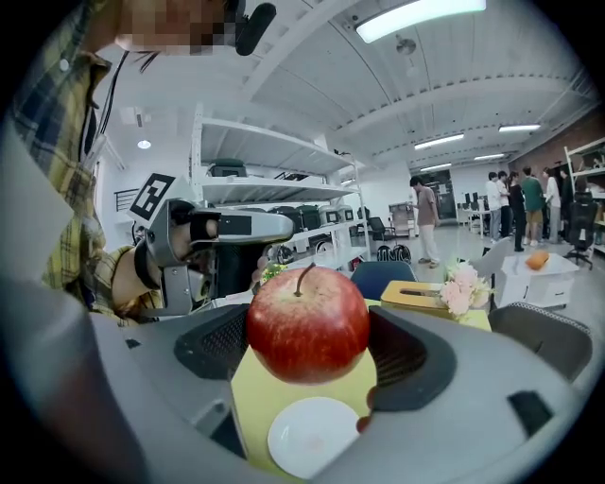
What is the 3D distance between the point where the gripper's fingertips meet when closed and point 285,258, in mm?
3379

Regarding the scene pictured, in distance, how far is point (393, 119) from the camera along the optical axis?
217.3cm

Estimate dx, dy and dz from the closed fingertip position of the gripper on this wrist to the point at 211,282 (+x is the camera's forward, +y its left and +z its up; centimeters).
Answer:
(4.2, 10.7, 0.0)

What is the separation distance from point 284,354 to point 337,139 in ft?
11.480

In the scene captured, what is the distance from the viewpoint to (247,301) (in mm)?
888

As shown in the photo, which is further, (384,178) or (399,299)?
(384,178)

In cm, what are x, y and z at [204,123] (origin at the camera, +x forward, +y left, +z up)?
(63.3, 63.5, 71.5)

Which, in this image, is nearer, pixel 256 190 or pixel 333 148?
pixel 256 190

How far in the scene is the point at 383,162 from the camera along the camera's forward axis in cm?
455.8

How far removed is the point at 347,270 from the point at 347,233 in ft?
2.115

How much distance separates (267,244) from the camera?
167mm

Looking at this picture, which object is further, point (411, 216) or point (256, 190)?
point (411, 216)

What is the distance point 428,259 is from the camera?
90.71 inches

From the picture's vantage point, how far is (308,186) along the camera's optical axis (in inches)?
48.75

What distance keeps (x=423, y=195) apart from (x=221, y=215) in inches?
119.76

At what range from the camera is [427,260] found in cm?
231.5

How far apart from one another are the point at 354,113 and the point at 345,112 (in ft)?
0.579

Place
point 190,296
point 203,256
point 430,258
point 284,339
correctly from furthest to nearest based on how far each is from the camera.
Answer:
point 430,258
point 203,256
point 190,296
point 284,339

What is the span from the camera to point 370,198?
18.137ft

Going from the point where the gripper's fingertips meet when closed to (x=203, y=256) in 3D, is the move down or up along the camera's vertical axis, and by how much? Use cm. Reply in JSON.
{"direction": "up", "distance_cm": 3.1}

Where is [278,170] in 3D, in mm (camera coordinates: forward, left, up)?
(1817, 384, 916)

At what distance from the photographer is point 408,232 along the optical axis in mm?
4689

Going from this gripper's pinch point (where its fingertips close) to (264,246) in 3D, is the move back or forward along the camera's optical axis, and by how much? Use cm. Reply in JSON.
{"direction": "forward", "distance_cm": 5.9}

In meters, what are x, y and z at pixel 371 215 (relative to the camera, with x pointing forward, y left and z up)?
(5.624, -2.714, 0.962)

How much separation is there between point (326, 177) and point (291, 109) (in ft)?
4.156

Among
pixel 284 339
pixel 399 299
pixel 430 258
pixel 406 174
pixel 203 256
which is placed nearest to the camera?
pixel 284 339

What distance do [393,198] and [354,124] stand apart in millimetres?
3682
